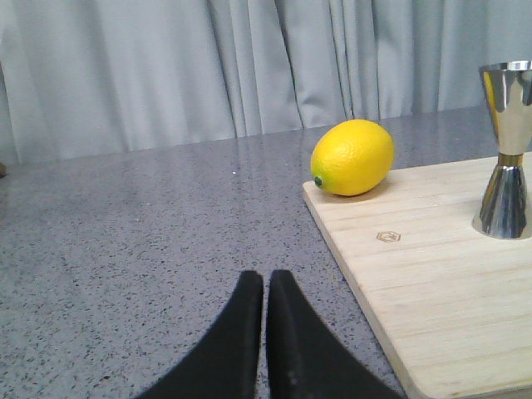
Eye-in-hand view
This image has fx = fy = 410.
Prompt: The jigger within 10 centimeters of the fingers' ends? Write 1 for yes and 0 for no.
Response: 0

